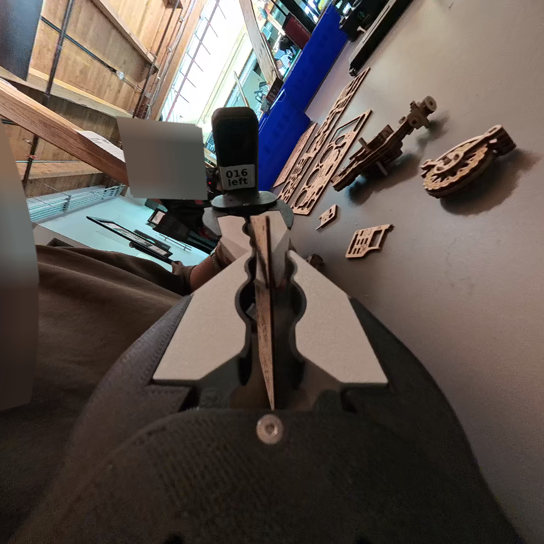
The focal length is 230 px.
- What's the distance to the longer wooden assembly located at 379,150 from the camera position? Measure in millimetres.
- 199 mm.
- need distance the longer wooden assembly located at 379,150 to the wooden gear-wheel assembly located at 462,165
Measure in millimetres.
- 82 mm.
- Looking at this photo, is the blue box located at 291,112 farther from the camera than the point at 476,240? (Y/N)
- Y.
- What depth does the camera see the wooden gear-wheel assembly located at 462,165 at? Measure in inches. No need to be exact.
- 5 in.
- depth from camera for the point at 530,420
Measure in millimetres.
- 79 mm.
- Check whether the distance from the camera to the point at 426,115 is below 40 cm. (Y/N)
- Y.
